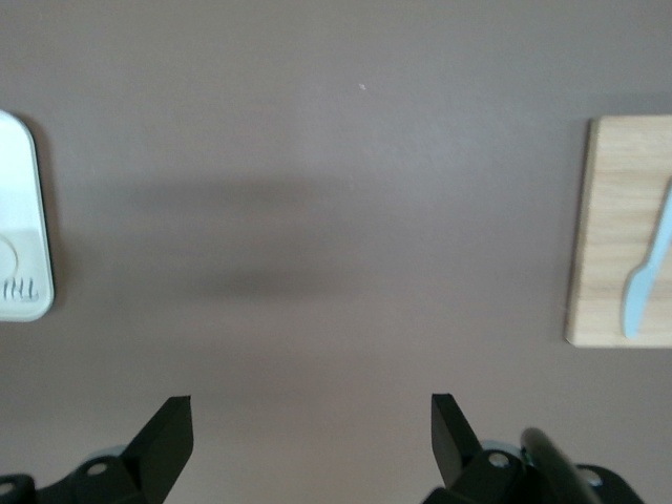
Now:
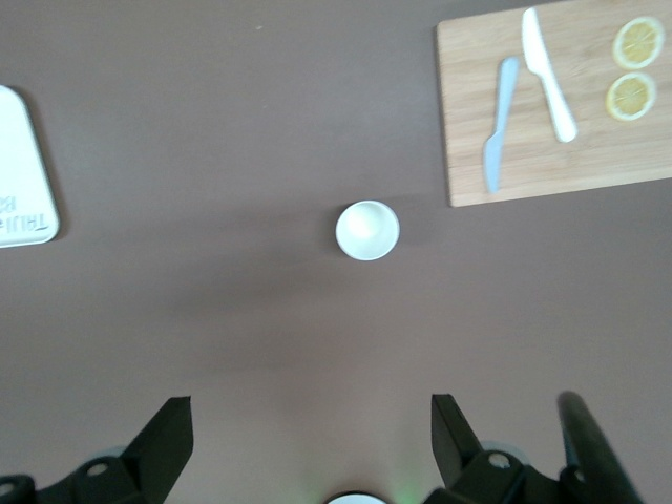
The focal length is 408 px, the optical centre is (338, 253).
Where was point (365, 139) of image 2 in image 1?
[475, 245]
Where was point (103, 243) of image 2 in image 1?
[107, 325]
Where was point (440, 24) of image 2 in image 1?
[602, 120]
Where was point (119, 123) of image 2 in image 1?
[154, 178]
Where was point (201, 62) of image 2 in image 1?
[278, 118]
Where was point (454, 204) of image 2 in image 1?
[574, 341]
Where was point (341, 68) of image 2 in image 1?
[461, 154]
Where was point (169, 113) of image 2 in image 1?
[224, 176]
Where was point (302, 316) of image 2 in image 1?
[352, 449]
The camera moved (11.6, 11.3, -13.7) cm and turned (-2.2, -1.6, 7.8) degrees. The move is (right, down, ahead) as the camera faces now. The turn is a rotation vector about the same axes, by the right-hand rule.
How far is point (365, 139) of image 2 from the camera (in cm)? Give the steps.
Match in image 1: (475, 245)
Lens distortion: small
Corrected for the turn = (475, 245) rotated by (2.2, 1.6, -7.8) degrees = (485, 210)
Disparity in x = 485 - 365 = 120 px
Pixels from centre = 485 - 338 = 147 px
Depth = (focal length · move right - pixels from centre · move ahead) / disparity = (408 · 11.6 - 147 · (-13.7)) / 120 = (4732.8 - (-2013.9)) / 120 = 6746.7 / 120 = 56.2 cm
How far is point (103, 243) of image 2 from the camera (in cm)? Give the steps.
Match in image 1: (107, 325)
Lens distortion: small
Corrected for the turn = (107, 325) rotated by (2.2, 1.6, -7.8) degrees = (134, 337)
Disparity in y = 337 - 243 = 94 px
Pixels from centre = 337 - 253 = 84 px
Depth = (focal length · move down - pixels from centre · move ahead) / disparity = (408 · 11.3 - 84 · (-13.7)) / 94 = (4610.4 - (-1150.8)) / 94 = 5761.2 / 94 = 61.3 cm
